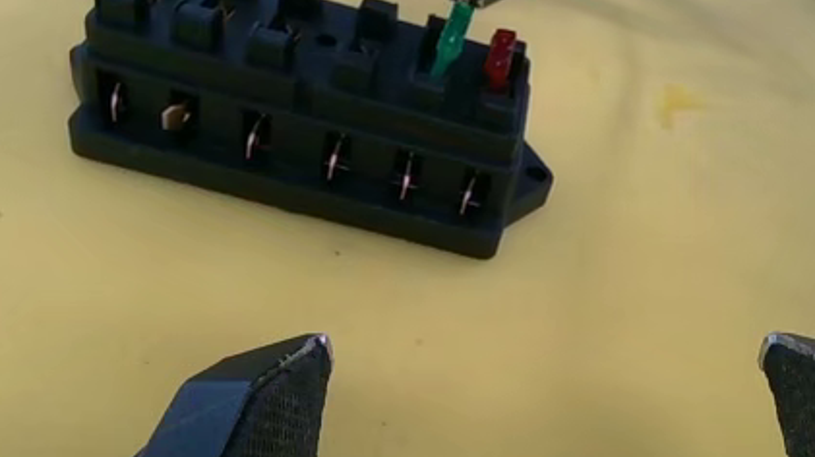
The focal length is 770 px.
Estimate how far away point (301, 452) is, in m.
0.093
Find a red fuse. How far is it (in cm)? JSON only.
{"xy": [498, 66], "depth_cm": 16.4}
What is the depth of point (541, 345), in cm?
16.3
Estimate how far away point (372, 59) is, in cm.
16.1
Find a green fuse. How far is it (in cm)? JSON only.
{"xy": [450, 43], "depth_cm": 16.7}
